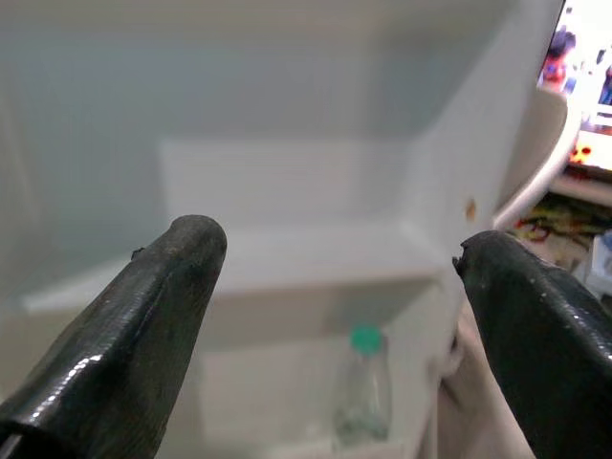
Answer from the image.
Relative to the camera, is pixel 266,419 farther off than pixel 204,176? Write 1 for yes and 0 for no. 1
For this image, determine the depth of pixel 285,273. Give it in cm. 27.6 cm
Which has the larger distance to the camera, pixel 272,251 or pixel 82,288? Pixel 272,251
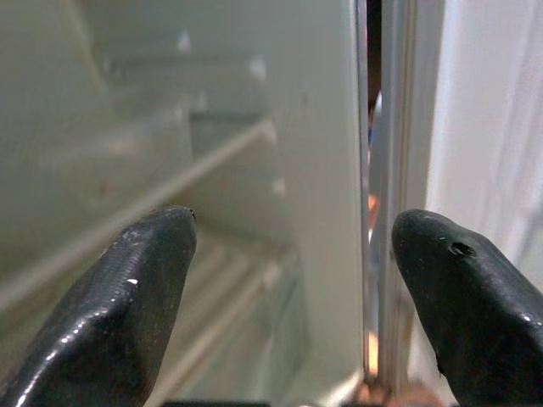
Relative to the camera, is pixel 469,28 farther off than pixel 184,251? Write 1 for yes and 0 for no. 1
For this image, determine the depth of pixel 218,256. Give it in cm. 43.2 cm
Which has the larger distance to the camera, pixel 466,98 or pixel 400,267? Pixel 466,98
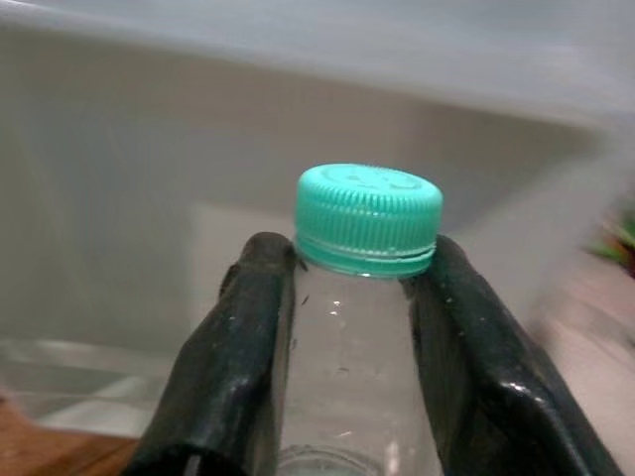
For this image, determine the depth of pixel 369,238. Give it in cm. 7.4 cm
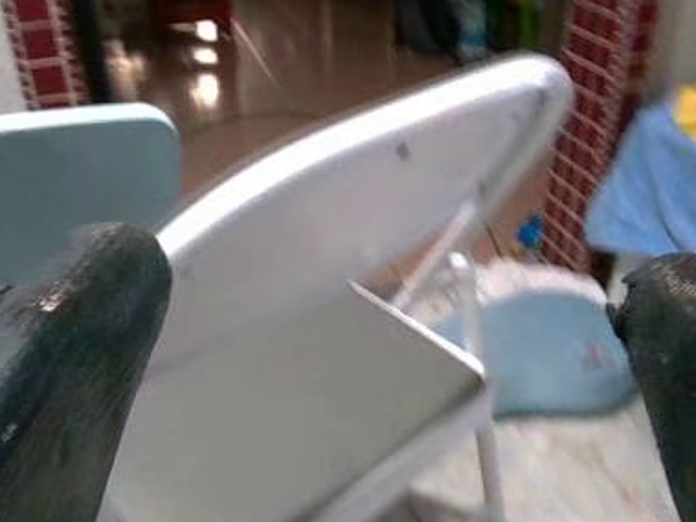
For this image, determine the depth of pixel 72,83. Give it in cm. 99.4 cm
